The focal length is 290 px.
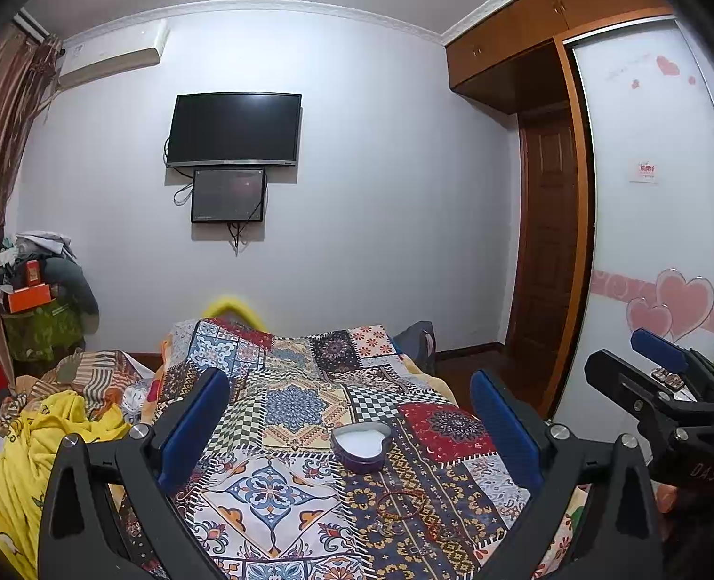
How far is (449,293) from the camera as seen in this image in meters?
1.993

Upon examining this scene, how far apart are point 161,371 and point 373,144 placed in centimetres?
159.3

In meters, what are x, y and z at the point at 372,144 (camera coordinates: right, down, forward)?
(0.097, -0.878, 1.588)

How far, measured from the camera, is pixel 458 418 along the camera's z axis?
509mm

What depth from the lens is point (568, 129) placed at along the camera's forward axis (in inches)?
54.63

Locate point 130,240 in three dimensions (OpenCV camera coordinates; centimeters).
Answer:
(-126.9, -28.0, 124.2)

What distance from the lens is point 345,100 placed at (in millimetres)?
1475

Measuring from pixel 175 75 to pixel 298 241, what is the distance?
52.54 inches

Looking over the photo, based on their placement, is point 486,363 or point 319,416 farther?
point 486,363

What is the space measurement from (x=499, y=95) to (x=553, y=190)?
0.802m

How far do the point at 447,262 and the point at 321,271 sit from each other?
0.881 metres

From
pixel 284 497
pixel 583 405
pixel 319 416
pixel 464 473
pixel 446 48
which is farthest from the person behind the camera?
pixel 446 48

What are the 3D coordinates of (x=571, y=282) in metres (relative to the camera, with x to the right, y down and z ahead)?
(1.436, -0.051, 1.547)

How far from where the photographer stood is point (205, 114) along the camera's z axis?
1.182 m

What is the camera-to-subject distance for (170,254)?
4.425 feet

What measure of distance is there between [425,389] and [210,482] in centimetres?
56.1

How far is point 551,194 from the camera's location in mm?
1664

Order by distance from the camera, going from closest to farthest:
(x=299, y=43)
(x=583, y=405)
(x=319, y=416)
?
(x=319, y=416)
(x=583, y=405)
(x=299, y=43)

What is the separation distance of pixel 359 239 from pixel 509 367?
149.9 centimetres

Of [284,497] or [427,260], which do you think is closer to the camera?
[284,497]

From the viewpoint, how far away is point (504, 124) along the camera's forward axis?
1880 millimetres

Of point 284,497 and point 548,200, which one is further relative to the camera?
point 548,200

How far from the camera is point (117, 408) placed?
522 millimetres
